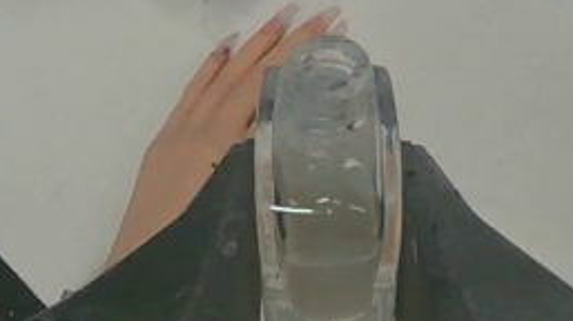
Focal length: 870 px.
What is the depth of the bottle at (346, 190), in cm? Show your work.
True size ≈ 2.0 cm
Edges: (256, 194), (401, 188)
Apparent size = sqrt((401 - 256)^2 + (194 - 188)^2) = 145 px
Distance = focal length * true size / apparent size = 870 * 2.0 / 145 = 12.0 cm
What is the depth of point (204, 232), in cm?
10.2
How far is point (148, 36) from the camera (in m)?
0.502
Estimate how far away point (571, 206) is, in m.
0.429
